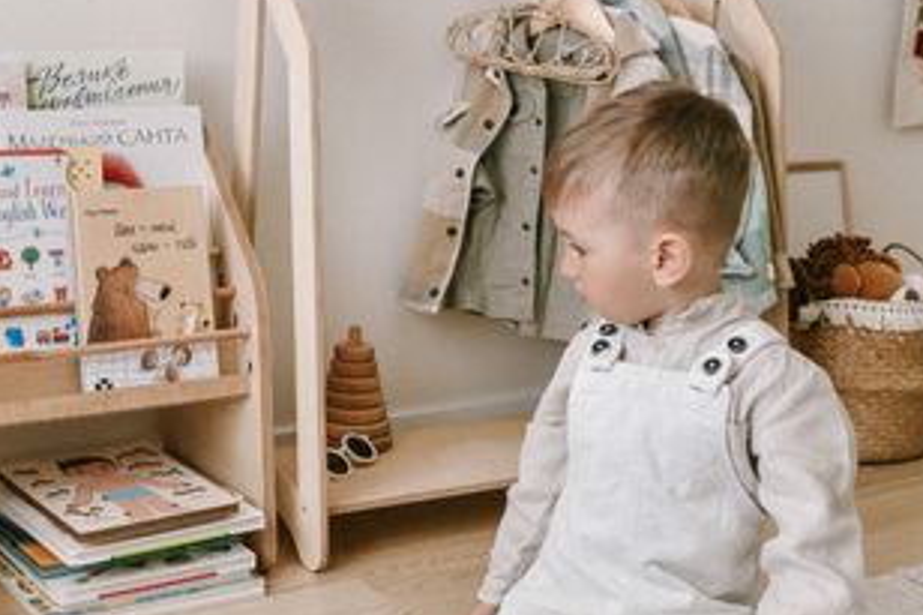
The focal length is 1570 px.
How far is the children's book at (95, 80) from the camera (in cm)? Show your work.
Edges: (24, 85), (185, 74)
Physical size ≈ 22.4 cm
Size in the image = sqrt((185 - 24)^2 + (85 - 74)^2) = 161 px
Depth = focal length * physical size / size in the image = 1570 * 22.4 / 161 = 218.4 cm
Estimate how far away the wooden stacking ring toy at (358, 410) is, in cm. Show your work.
Edges: (352, 326), (360, 467)
Physical size ≈ 20.7 cm
Size in the image = sqrt((360 - 352)^2 + (467 - 326)^2) = 141 px
Depth = focal length * physical size / size in the image = 1570 * 20.7 / 141 = 230.5 cm
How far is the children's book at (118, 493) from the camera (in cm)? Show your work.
Edges: (0, 476), (240, 506)
Physical size ≈ 31.5 cm
Size in the image = sqrt((240 - 0)^2 + (506 - 476)^2) = 242 px
Depth = focal length * physical size / size in the image = 1570 * 31.5 / 242 = 204.4 cm
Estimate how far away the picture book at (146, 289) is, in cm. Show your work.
Edges: (146, 188), (146, 388)
Physical size ≈ 26.2 cm
Size in the image = 388 - 188 = 200 px
Depth = focal length * physical size / size in the image = 1570 * 26.2 / 200 = 205.7 cm
